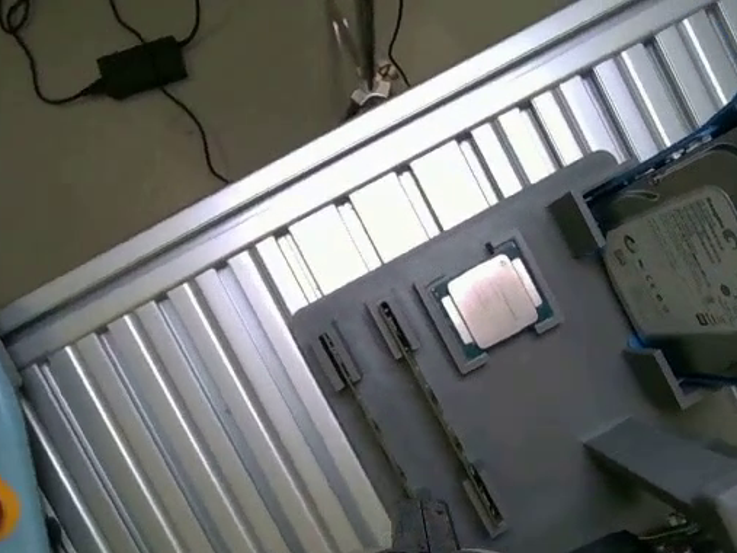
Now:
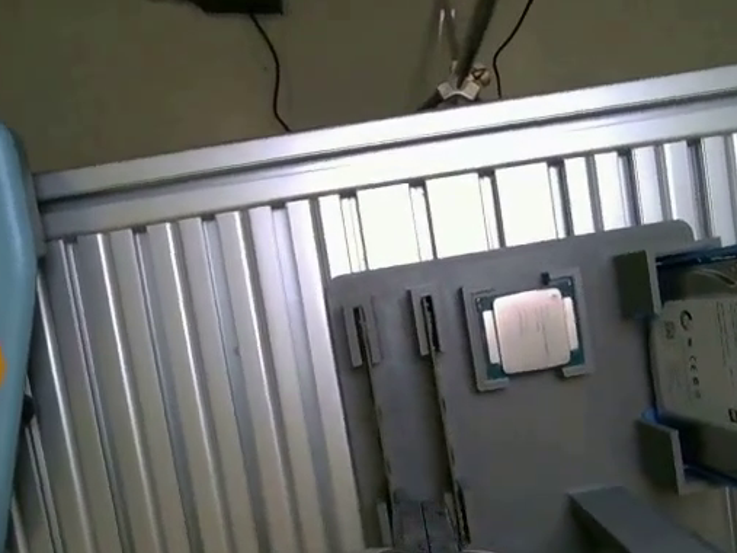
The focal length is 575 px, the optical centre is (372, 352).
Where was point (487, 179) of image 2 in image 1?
[406, 174]
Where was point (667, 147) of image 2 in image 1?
[564, 86]
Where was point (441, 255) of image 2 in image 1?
[386, 259]
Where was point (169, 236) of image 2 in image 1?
[131, 327]
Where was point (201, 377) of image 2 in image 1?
[203, 447]
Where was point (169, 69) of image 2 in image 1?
[101, 163]
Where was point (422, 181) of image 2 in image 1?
[346, 196]
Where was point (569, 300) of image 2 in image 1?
[518, 261]
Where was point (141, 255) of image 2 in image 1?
[112, 353]
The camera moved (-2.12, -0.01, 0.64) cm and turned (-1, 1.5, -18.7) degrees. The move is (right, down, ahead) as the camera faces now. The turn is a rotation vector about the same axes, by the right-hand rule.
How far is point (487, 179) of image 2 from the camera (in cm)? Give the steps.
In image 1: (406, 174)
Lens distortion: small
Without the rotation = (406, 174) rotated by (1, -1.5, 18.7) degrees = (448, 182)
Disparity in x = 448 - 487 = -39 px
Pixels from centre = 448 - 372 = 76 px
Depth = (focal length * move right - pixels from centre * move ahead) / disparity = (575 * (-2.12) - 76 * 0.64) / (-39) = (-1219 - 48.64) / (-39) = -1267.64 / (-39) = 32.5 cm
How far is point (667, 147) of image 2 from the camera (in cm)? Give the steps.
In image 1: (564, 86)
Lens distortion: small
Without the rotation = (564, 86) rotated by (1, -1.5, 18.7) degrees = (625, 150)
Disparity in x = 625 - 667 = -42 px
Pixels from centre = 625 - 372 = 253 px
Depth = (focal length * move right - pixels from centre * move ahead) / disparity = (575 * (-2.12) - 253 * 0.64) / (-42) = (-1219 - 161.92) / (-42) = -1380.92 / (-42) = 32.9 cm
